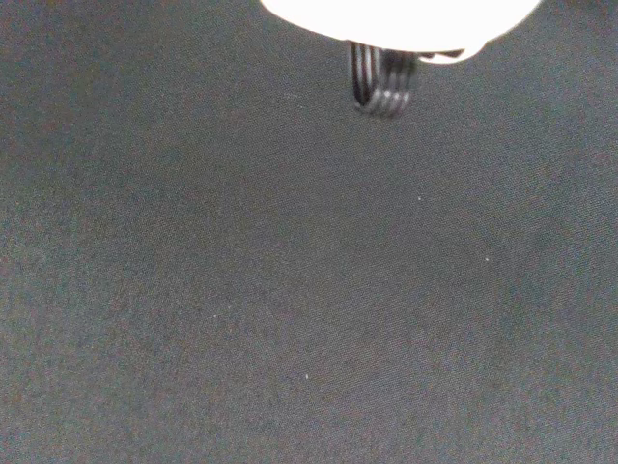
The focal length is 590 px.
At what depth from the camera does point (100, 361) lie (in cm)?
23.7

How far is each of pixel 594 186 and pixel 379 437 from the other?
0.133 m

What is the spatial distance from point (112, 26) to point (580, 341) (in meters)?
0.224

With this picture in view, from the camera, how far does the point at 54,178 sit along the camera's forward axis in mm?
235

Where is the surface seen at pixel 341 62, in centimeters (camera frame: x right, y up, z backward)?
(1.2, 6.8, -23.4)

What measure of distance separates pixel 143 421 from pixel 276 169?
114mm

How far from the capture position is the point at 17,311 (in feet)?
0.774

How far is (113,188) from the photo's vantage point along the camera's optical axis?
0.235 metres

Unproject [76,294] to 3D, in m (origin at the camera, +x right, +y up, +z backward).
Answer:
(-0.093, -0.024, -0.236)

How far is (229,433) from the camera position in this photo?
0.782 feet

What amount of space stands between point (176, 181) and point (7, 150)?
0.219 feet

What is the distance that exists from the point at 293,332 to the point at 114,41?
135mm

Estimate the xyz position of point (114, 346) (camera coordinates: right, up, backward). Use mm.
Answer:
(-79, -45, -237)

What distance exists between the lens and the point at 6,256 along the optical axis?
0.772 feet

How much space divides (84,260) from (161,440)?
0.078 metres

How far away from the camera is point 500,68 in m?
0.236

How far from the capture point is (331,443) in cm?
23.9

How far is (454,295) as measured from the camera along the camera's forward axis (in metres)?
0.238
